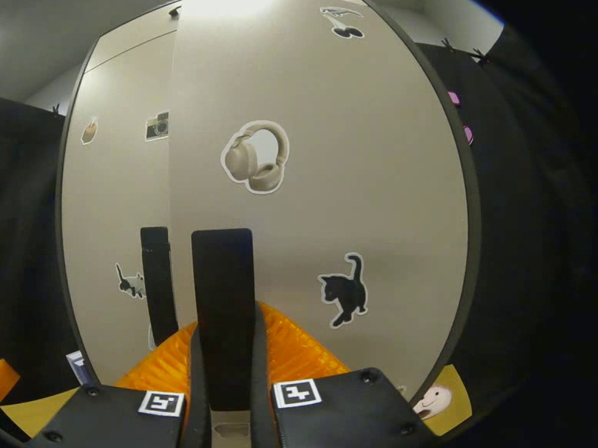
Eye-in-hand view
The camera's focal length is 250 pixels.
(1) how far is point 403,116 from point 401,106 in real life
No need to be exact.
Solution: 12 millimeters
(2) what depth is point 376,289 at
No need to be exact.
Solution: 150 millimeters
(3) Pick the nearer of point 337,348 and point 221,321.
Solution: point 221,321
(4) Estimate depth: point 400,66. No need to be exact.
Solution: 166 millimeters
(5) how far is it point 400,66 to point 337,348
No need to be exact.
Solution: 256 millimeters
